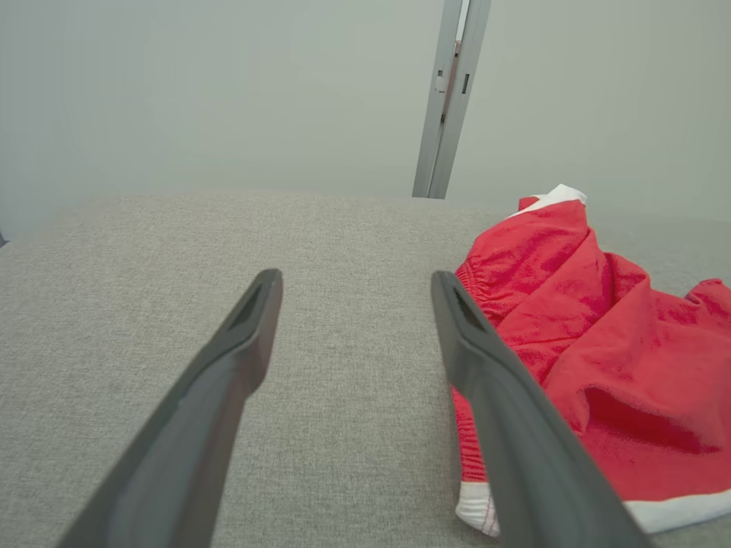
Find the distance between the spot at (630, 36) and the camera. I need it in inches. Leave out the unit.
26.3

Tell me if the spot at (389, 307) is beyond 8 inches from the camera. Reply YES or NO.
YES.

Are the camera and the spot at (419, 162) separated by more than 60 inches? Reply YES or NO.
NO.

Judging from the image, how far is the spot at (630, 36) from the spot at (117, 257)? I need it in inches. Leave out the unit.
35.4

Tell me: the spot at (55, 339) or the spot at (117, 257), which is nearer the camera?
spot at (55, 339)

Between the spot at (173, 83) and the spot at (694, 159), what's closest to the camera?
spot at (173, 83)

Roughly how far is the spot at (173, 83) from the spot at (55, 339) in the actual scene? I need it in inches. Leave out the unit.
24.2

